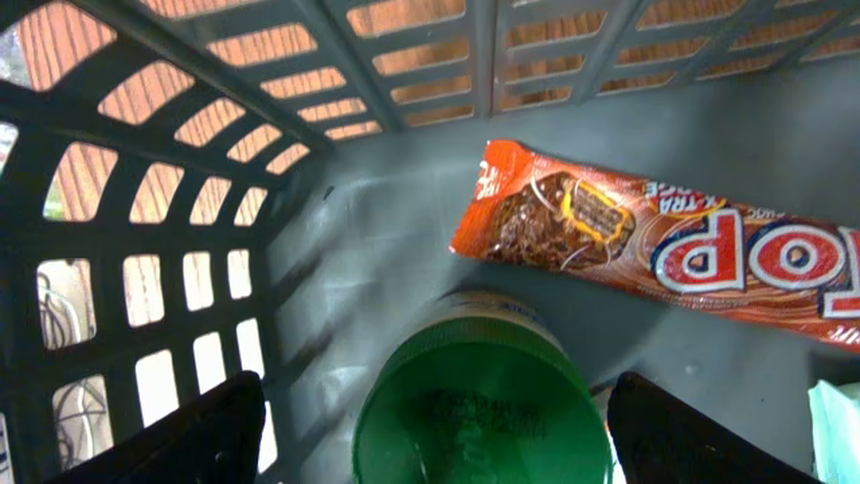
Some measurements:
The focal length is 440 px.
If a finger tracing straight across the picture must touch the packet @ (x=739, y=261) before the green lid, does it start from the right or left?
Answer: right
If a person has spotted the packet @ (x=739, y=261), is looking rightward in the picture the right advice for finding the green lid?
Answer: no
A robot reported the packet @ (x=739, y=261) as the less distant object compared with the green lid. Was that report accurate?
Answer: no
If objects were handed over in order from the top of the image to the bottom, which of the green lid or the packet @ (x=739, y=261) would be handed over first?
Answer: the packet
